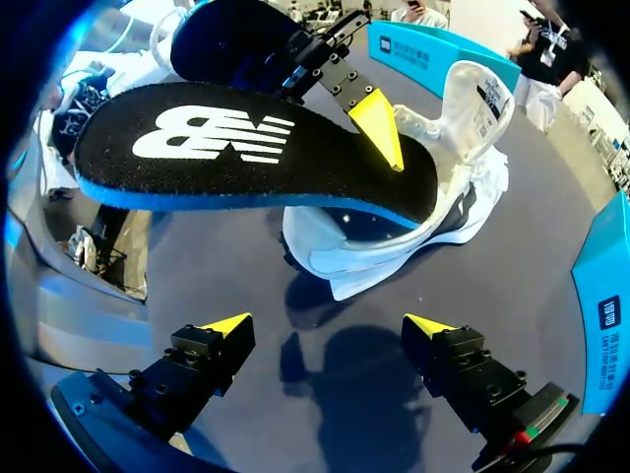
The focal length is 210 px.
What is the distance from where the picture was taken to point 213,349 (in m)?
0.06

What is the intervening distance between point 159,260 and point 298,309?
24.3cm

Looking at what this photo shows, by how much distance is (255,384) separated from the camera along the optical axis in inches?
6.68

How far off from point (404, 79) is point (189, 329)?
58.6 cm

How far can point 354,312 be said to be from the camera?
191mm

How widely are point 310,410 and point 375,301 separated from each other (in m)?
0.13

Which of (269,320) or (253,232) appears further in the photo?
(253,232)

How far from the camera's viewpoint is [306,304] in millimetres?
199

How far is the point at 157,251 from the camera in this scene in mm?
252

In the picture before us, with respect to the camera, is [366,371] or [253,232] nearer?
[366,371]

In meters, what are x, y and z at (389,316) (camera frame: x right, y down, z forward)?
(0.059, 0.072, 0.185)

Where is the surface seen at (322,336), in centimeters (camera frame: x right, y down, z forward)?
(-0.6, 9.1, 18.5)

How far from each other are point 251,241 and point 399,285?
173 millimetres

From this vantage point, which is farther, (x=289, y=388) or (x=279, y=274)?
(x=279, y=274)

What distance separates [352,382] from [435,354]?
13.3cm

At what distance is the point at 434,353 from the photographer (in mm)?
67

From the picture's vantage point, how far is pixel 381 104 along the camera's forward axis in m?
0.09

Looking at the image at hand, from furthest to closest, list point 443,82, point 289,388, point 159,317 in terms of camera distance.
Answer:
point 443,82 → point 159,317 → point 289,388

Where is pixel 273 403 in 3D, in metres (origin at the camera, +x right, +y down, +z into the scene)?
(-0.057, 0.166, 0.160)

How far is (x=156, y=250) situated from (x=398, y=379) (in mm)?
383

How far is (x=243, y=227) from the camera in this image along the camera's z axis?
245 mm

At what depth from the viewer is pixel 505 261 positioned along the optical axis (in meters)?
0.18

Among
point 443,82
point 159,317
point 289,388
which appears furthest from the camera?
point 443,82
